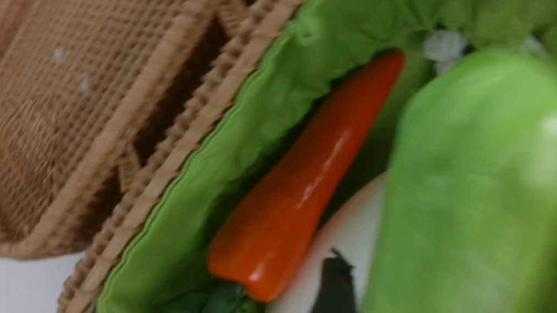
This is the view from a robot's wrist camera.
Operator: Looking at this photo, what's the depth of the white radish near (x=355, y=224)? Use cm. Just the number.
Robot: 22.3
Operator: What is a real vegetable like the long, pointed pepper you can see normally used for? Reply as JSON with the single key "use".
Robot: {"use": "cooking and eating"}
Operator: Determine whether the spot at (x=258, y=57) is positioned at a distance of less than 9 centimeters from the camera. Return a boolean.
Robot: false
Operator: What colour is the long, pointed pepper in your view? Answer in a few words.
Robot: Bright orange-red
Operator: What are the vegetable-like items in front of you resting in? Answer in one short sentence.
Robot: They are resting in a woven wicker basket with a green cloth lining.
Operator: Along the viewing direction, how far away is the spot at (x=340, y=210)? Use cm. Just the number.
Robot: 23.8
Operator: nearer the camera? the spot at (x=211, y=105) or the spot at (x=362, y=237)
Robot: spot at (x=211, y=105)
